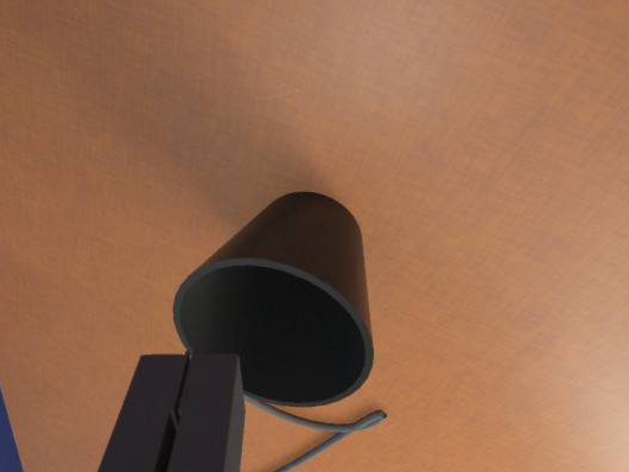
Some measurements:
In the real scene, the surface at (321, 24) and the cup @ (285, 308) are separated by 13.5cm, point to point.
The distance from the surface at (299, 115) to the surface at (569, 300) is 16.2cm.
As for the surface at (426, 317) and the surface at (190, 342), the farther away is the surface at (426, 317).
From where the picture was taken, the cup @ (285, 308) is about 21.2cm away.
